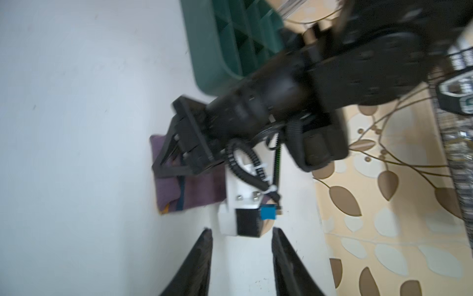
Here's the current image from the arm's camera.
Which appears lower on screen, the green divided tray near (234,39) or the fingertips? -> The fingertips are lower in the camera image.
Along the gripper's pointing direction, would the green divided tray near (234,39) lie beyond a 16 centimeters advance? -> Yes
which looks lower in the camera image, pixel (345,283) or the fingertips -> In the camera image, pixel (345,283) appears lower than the fingertips.
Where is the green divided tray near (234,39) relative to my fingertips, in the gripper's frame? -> It's 1.0 centimeters left, 11.2 centimeters up and 30.1 centimeters forward in the gripper's frame.
